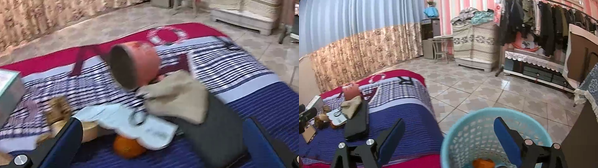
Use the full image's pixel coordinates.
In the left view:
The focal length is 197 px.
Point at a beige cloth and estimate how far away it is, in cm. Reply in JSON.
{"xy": [180, 99], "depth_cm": 25.5}
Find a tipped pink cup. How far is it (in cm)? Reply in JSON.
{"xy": [134, 66], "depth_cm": 28.9}
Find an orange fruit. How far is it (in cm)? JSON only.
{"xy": [129, 146], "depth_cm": 20.9}
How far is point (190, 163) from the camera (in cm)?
20.4
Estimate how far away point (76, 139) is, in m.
0.096
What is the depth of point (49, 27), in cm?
207.4
